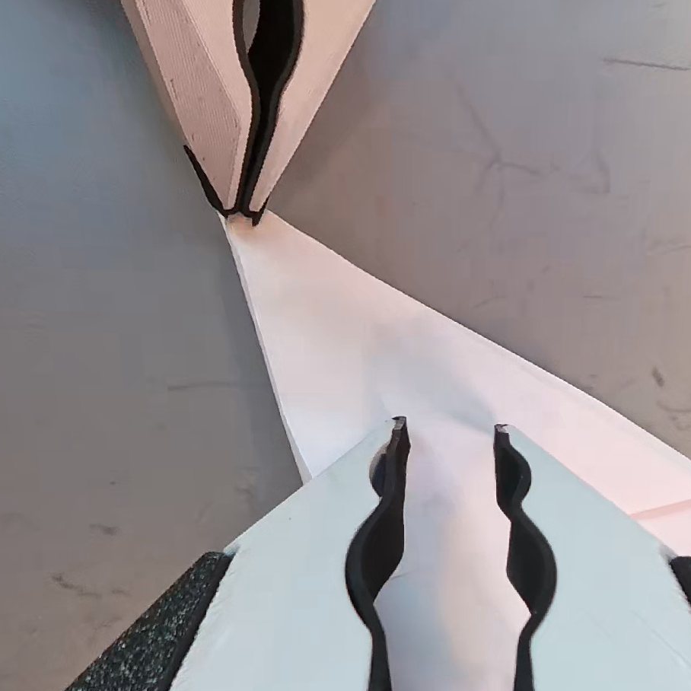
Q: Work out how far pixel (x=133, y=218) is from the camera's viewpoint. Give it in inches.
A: 6.7in
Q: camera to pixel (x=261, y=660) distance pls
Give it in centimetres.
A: 7.3cm
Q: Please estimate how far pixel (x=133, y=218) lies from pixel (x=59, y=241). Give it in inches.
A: 0.7in
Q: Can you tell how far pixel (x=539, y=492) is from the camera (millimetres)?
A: 103mm
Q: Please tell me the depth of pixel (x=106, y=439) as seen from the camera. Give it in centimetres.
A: 15.3cm
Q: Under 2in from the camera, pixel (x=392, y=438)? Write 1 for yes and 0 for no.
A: 0
